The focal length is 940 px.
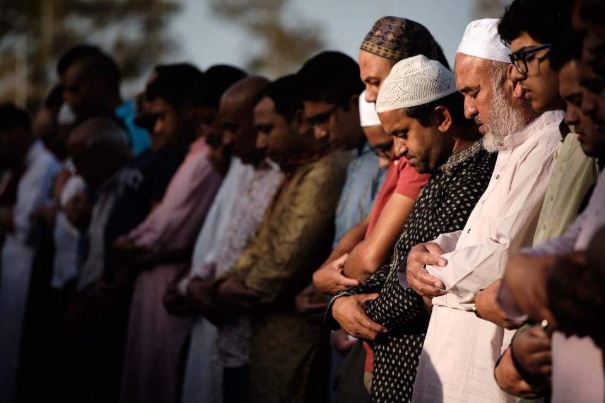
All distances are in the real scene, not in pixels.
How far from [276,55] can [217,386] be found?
411 centimetres

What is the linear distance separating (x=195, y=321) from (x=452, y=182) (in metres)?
3.01

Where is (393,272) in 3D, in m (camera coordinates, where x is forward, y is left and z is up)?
(3.84, -0.37, -0.29)

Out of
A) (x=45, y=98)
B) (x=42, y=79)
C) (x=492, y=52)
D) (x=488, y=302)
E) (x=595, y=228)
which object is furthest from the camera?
(x=42, y=79)

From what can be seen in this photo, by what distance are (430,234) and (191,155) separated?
11.0 ft

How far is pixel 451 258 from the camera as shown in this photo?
325 cm

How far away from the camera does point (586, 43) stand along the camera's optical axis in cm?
247

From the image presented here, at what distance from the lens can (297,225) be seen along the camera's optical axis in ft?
17.1

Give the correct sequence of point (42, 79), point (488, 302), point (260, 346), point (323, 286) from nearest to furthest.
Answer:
point (488, 302), point (323, 286), point (260, 346), point (42, 79)

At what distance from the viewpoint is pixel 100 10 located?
13.6 m

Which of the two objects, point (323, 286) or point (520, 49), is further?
point (323, 286)

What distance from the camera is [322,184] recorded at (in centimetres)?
524

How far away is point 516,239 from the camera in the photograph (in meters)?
3.15

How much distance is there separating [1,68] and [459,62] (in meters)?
14.0

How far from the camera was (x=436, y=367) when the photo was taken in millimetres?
3438

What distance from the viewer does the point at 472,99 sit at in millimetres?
3618

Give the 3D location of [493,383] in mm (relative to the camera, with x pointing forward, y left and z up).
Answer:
(3244, -658, -627)

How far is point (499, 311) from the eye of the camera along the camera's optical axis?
2.95 meters

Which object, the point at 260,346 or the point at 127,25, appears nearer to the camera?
the point at 260,346

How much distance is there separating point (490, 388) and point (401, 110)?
3.97ft

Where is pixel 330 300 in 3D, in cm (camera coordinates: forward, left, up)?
(462, -14, -49)

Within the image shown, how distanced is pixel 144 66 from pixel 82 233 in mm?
4493

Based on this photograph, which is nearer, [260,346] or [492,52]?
[492,52]
